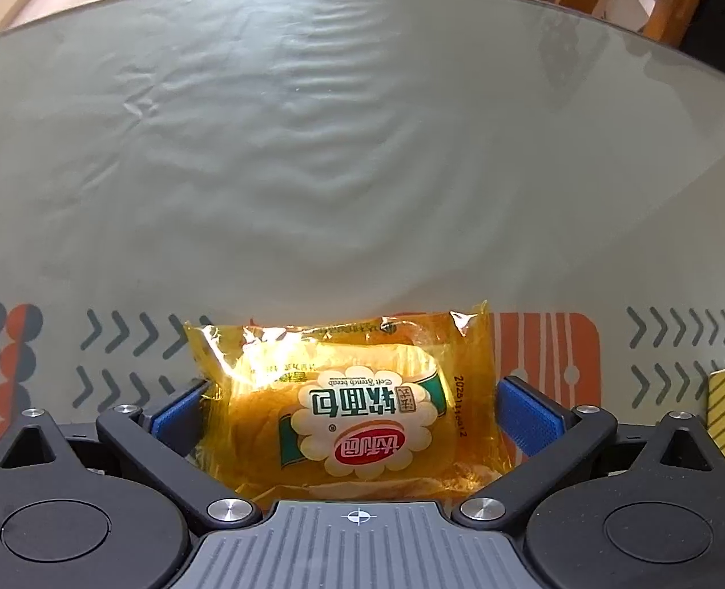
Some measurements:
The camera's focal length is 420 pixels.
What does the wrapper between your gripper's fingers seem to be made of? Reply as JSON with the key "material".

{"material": "plastic film"}

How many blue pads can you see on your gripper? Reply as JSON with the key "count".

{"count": 2}

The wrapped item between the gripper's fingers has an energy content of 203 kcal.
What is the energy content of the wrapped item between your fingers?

203 kcal

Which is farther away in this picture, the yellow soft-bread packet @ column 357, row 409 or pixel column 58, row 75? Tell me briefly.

That's pixel column 58, row 75.

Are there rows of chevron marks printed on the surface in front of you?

Yes, there are.

